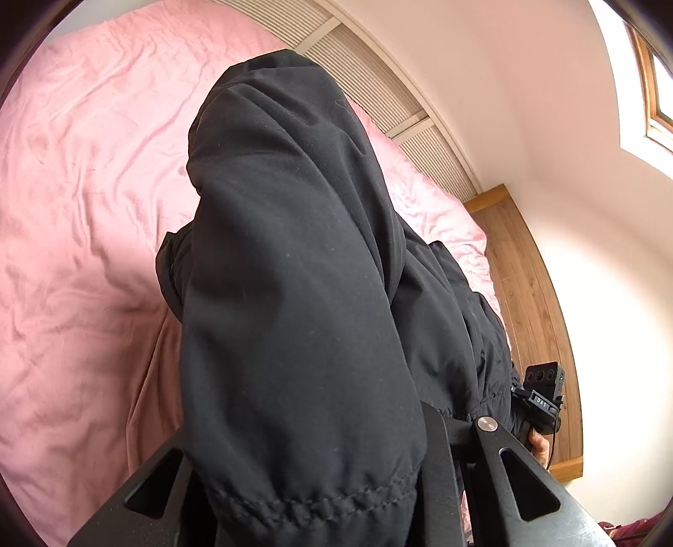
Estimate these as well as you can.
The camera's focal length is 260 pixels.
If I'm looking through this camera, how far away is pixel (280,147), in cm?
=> 7.6
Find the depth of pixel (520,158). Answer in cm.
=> 112.7
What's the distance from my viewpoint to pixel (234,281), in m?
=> 0.063
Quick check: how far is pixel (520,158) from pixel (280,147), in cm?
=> 167.1
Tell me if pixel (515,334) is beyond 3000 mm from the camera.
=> no
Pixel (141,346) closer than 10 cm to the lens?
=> no
